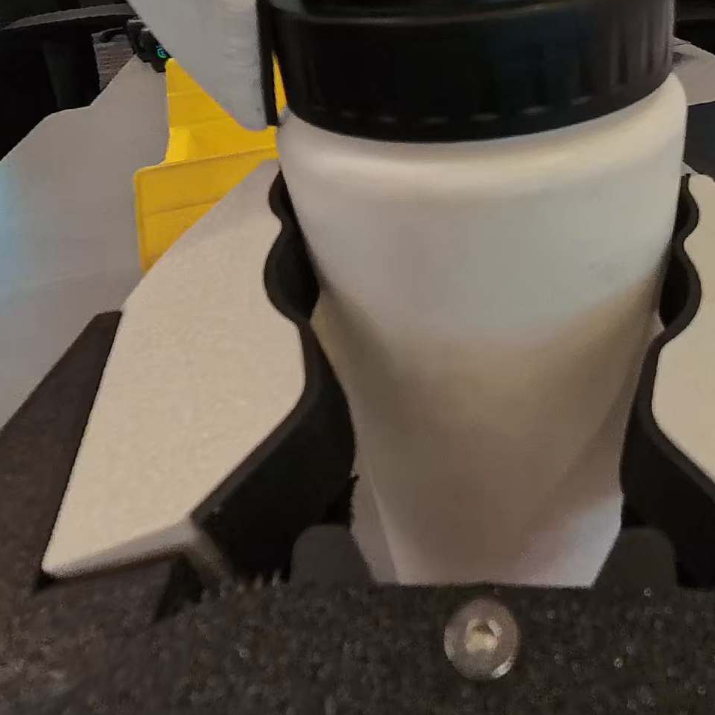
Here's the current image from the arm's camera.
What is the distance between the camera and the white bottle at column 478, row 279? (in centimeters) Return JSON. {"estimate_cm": 8.3}
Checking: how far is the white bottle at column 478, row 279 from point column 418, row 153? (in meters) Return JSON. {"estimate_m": 0.020}
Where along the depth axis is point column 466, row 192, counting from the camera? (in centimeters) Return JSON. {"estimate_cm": 7.4}
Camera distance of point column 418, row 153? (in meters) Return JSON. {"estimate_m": 0.074}
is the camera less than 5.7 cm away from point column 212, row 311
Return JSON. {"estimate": false}
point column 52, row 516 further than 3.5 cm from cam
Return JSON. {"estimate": true}
